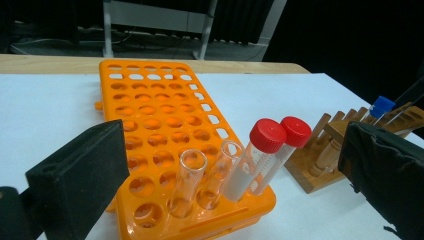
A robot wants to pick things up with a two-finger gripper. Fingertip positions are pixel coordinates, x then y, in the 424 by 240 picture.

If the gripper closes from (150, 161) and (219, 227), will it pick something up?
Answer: Yes

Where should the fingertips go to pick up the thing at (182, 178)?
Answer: [[171, 168], [202, 210]]

